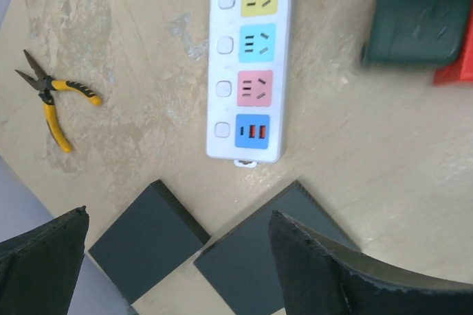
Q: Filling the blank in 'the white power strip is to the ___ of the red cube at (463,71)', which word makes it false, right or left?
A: right
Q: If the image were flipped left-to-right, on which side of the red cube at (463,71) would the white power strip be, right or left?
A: right
